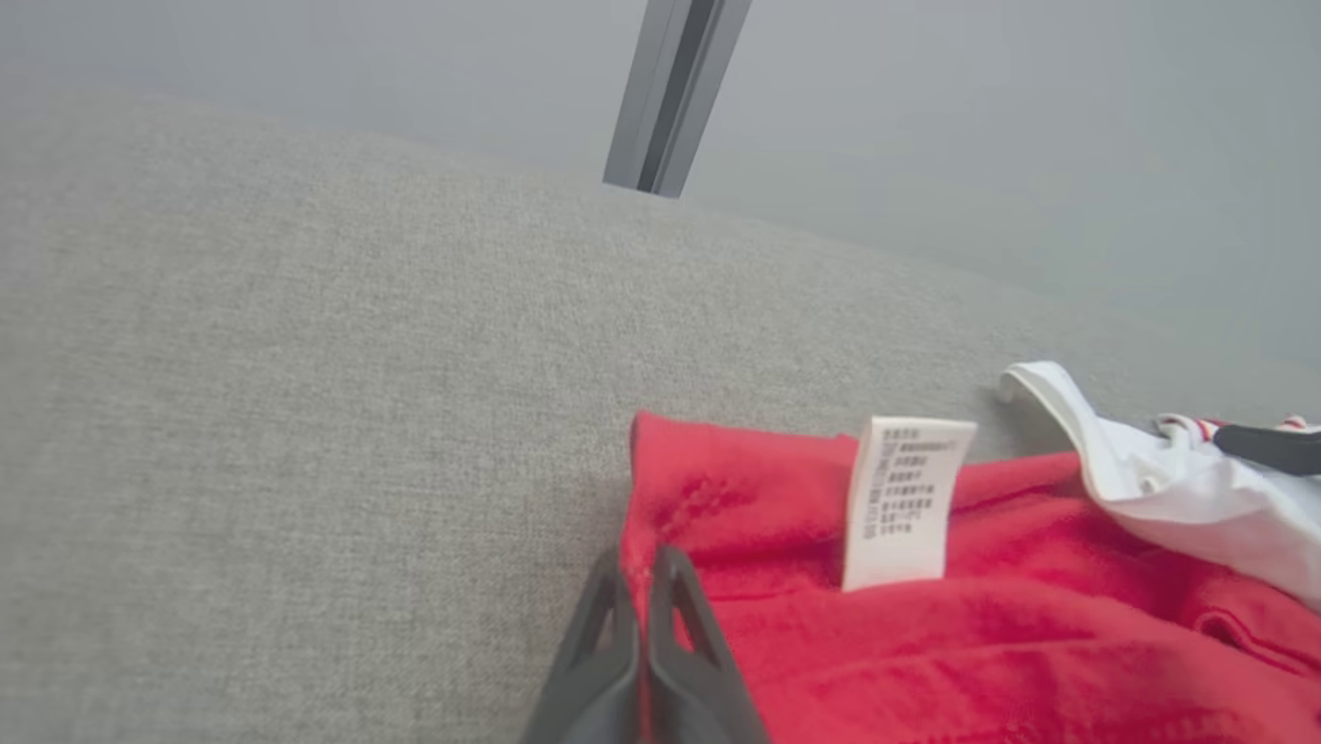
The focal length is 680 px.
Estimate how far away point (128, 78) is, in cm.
44.7
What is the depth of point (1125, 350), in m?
0.325
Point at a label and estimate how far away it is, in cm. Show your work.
Location: (905, 498)
Edge pixels: (891, 583), (920, 418)
Size in pixels = √((920 − 891)² + (583 − 418)²) = 168 px
Real size ≈ 3.1 cm
Depth = focal length × real size ÷ size in pixels = 680 × 3.1 ÷ 168 = 12.5 cm
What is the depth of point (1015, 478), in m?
0.170
